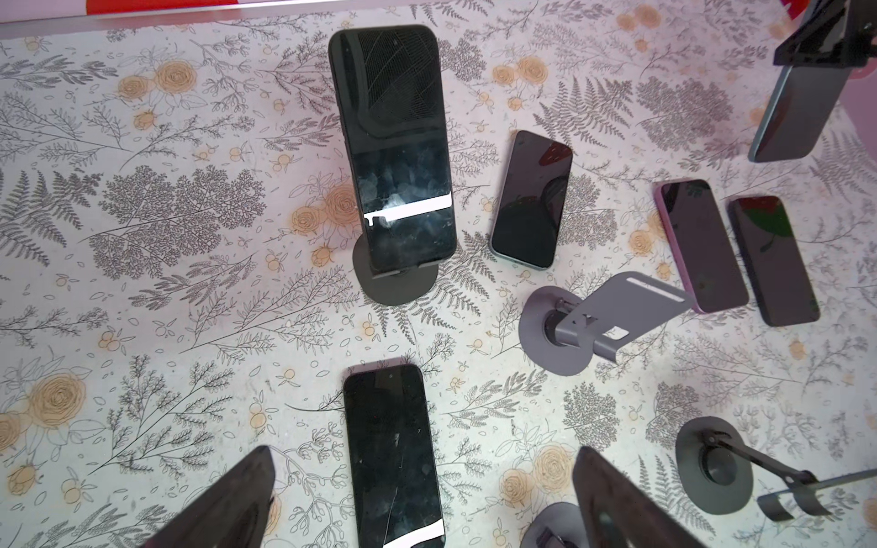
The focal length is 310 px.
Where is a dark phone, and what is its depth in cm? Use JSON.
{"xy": [385, 61], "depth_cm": 19.2}
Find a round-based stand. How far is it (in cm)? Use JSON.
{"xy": [394, 290], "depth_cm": 29.5}
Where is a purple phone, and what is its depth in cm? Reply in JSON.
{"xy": [689, 213], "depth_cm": 34.4}
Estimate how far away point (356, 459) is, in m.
0.257
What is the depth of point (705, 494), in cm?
29.0
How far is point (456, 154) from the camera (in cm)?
33.7
